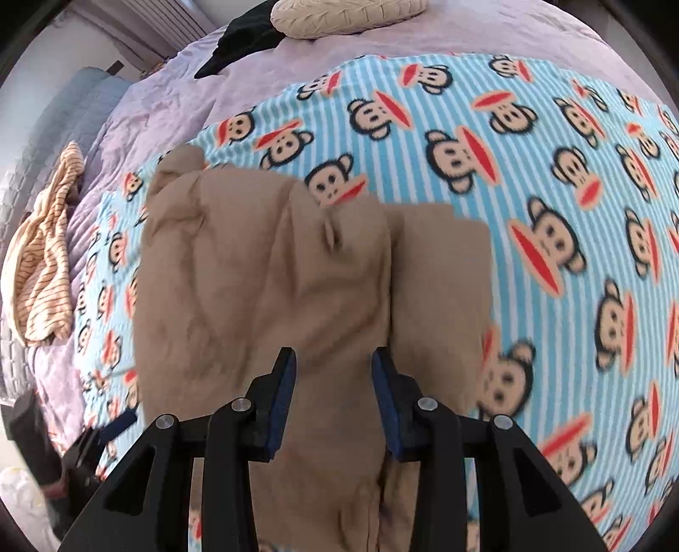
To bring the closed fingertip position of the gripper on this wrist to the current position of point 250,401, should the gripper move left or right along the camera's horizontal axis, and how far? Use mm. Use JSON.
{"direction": "left", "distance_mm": 28}

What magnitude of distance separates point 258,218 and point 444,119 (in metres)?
0.235

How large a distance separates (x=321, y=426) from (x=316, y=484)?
0.128 ft

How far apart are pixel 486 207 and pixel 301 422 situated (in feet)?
0.723

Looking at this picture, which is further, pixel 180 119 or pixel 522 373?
pixel 180 119

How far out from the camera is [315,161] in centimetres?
27.0

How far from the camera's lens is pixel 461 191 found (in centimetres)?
20.4

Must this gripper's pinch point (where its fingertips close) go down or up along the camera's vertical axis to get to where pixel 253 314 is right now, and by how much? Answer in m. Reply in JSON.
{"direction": "up", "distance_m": 0.023}

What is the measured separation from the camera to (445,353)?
117 millimetres

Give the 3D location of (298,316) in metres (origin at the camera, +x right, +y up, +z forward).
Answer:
(-0.017, -0.014, 0.134)

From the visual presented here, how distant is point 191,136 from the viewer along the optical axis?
40.1cm

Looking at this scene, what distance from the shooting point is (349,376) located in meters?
0.128

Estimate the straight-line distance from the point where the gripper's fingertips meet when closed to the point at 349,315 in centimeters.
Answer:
2.5

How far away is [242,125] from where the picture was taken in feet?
1.057

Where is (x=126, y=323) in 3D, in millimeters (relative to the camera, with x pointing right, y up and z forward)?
(-357, -58, 345)

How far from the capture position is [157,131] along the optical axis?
52.1 centimetres

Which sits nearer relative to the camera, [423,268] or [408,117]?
[423,268]

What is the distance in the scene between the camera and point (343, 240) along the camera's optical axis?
0.428 ft

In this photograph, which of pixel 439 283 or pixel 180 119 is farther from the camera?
pixel 180 119

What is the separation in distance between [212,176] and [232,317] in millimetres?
109

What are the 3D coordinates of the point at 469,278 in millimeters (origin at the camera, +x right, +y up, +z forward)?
(71, 6, 122)

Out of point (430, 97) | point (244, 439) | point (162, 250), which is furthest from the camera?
point (430, 97)

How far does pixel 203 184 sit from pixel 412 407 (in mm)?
191

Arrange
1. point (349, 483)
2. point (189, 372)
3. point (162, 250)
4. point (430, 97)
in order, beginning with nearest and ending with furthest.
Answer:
point (349, 483) → point (189, 372) → point (162, 250) → point (430, 97)

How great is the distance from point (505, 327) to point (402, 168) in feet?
0.564

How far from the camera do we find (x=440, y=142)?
0.219 metres

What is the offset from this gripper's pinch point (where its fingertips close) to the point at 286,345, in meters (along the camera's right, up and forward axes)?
(-0.025, 0.008, 0.003)
